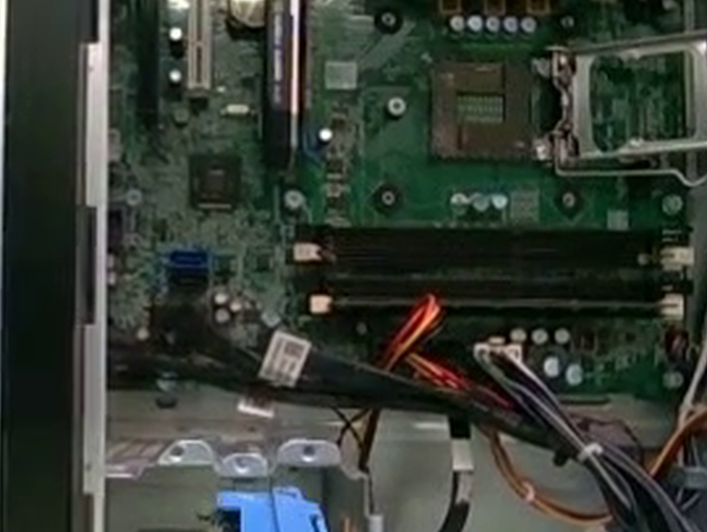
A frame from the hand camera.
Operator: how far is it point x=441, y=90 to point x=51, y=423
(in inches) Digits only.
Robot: 9.6
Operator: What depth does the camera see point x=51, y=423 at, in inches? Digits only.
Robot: 10.3
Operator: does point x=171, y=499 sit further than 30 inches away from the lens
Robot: no
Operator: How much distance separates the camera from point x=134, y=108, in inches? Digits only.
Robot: 16.9
